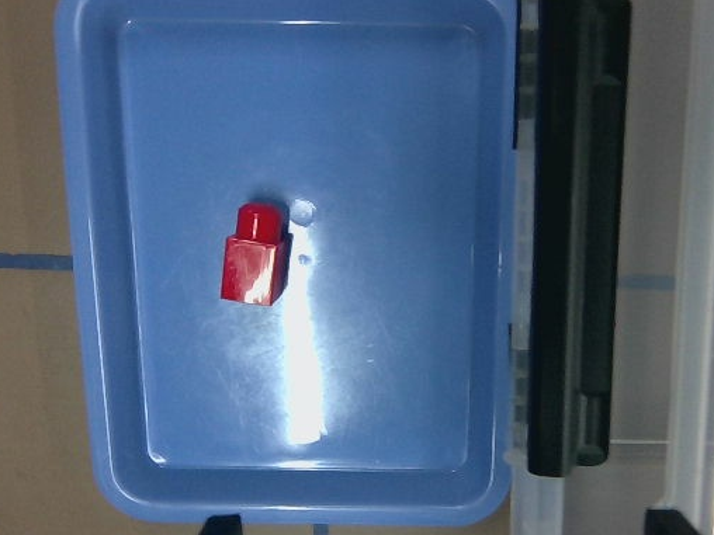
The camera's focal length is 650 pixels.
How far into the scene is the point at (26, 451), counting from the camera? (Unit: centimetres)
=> 44.2
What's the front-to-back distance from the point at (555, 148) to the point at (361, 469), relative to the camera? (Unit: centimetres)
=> 20.7
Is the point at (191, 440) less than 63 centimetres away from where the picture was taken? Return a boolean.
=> True
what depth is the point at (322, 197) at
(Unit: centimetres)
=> 40.4
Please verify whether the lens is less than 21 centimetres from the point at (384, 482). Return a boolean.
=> False
